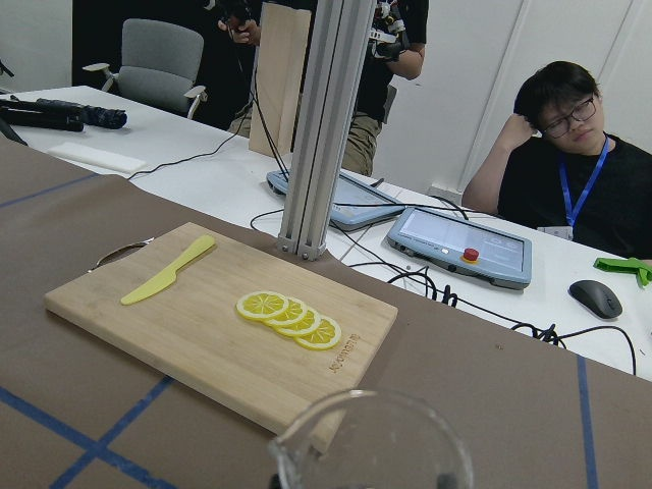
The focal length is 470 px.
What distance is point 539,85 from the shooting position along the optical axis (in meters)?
1.308

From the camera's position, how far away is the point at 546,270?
3.443 feet

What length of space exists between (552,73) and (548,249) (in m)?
0.502

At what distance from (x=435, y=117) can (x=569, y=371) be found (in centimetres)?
203.7

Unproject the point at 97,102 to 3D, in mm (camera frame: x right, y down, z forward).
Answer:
(-739, -452, 1512)

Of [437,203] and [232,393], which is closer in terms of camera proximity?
[232,393]

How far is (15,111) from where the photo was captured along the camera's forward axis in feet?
3.893

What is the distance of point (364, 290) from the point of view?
2.105 feet

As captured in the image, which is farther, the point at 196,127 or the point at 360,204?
the point at 196,127

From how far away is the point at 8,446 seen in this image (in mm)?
364

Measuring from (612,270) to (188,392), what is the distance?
3.447 ft

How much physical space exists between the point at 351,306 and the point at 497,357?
188 mm

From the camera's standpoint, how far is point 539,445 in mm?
466

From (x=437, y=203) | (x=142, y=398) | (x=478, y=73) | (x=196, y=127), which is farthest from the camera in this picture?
(x=478, y=73)

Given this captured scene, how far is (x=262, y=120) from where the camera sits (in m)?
1.233

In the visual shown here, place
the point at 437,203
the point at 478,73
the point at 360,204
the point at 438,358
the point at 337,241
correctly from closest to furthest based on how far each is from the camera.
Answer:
the point at 438,358
the point at 337,241
the point at 360,204
the point at 437,203
the point at 478,73

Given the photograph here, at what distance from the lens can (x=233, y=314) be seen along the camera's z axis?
1.728ft

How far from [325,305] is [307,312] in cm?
4.3

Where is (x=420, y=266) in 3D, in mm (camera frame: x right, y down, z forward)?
(188, 48, 953)

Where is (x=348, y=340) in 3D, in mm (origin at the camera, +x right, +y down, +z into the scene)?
(24, 109, 523)

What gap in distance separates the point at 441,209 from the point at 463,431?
803mm

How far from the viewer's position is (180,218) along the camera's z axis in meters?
0.727

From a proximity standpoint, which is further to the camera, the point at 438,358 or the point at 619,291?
the point at 619,291
